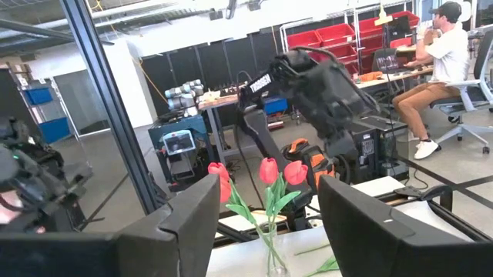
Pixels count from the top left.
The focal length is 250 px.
left-right and up-down from the tool axis to the leaf near (285, 200) (centimetres; count left and up as positive): -6, -22
gap fingertips the pink tulip near (296, 169) (centimetres): 36
tool tip to the leaf near (285, 200) along axis (centimetres): 31
